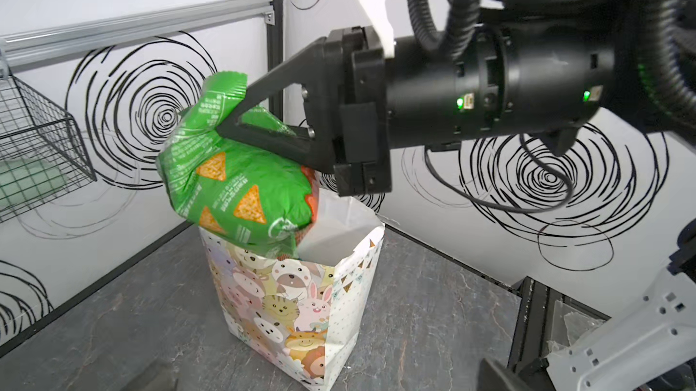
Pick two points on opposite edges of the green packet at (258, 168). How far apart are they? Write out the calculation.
True size ≈ 8.8 cm
Edge pixels: (177, 126), (316, 199)
Size in the image = √((316 - 177)² + (199 - 126)²) = 157 px
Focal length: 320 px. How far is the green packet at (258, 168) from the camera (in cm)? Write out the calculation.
Distance = focal length × true size / size in the image = 320 × 8.8 / 157 = 17.9 cm
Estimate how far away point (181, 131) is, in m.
0.18
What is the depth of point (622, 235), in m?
0.59
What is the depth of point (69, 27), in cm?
47.2
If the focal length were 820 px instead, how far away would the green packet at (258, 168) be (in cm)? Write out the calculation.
Distance = focal length × true size / size in the image = 820 × 8.8 / 157 = 46.0 cm
